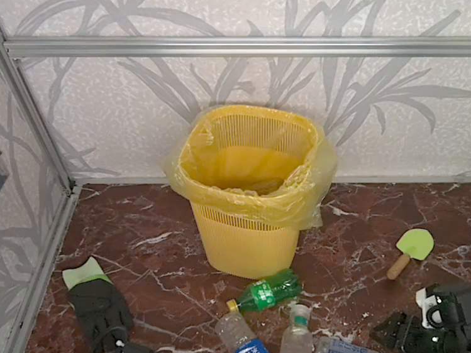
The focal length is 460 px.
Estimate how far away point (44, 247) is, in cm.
116.4
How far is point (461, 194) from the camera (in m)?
1.23
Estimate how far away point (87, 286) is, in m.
1.03
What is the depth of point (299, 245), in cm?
111.1
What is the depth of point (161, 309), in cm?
100.1
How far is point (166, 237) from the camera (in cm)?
112.8
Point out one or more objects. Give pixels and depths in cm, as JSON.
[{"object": "green trowel wooden handle", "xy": [418, 243], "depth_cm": 110.7}, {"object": "green plastic soda bottle", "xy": [284, 286], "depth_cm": 97.3}, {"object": "aluminium frame rail", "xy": [16, 47], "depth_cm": 96.1}]
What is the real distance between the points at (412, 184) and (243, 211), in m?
0.62
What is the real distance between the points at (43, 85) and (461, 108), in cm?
98.5
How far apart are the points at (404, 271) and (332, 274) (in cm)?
16.2
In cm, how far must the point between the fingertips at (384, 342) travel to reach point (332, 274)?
23.4
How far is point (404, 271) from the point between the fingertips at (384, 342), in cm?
24.0
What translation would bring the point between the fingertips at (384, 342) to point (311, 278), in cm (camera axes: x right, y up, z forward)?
-11.7, 9.5, 19.9
